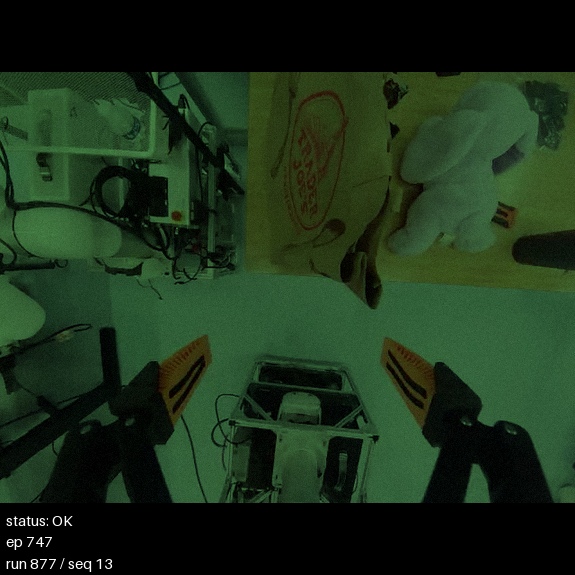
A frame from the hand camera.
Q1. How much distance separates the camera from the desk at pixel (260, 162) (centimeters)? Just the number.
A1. 49.2

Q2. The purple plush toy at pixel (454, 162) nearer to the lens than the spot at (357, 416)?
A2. yes

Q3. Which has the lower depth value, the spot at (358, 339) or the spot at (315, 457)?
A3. spot at (315, 457)

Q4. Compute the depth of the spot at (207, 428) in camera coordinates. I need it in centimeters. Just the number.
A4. 142.0

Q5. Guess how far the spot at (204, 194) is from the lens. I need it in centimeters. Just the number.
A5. 76.0

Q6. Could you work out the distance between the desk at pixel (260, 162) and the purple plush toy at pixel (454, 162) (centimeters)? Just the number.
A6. 38.4

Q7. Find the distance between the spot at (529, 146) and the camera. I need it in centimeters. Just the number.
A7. 34.9

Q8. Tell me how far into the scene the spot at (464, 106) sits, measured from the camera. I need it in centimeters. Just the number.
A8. 34.2

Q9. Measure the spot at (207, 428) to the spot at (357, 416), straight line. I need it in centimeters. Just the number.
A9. 106.4

